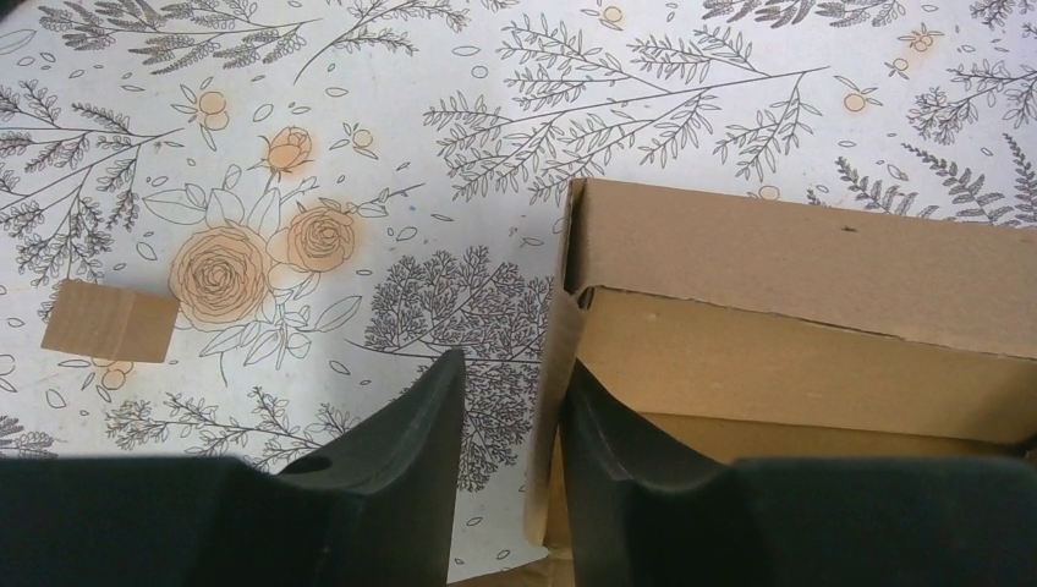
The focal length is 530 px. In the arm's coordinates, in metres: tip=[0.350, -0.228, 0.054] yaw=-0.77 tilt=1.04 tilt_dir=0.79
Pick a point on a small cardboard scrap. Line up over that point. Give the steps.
Small cardboard scrap: at (110, 319)
Where the gripper would land: (512, 371)
Offset right in the image ≈ -0.134 m
Offset up in the image ≈ 0.015 m
Image right, in the arm's axes = (cos(yaw), sin(yaw)) = (cos(-0.77), sin(-0.77)) = (0.718, -0.696)
Image up, in the arm's axes = (-sin(yaw), cos(yaw)) = (0.696, 0.718)
Move = offset right · image right + offset up · image up = -0.134 · (0.718, -0.696) + 0.015 · (0.696, 0.718) = (-0.086, 0.104) m
New position = tip + move = (0.350, -0.228) + (-0.086, 0.104) = (0.264, -0.124) m
Length of the move = √((-0.086)² + 0.104²) = 0.135 m
Lined up to begin with (within 0.02 m)? 0.135 ≥ 0.02, so no
